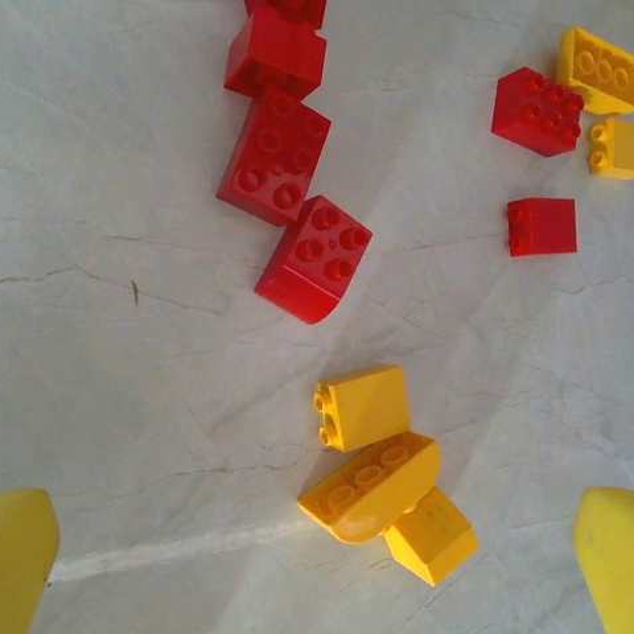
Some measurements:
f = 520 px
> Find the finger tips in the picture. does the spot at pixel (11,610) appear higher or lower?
lower
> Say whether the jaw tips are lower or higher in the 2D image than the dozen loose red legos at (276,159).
lower
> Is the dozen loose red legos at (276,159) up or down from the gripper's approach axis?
up
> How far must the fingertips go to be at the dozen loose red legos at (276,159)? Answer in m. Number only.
0.156
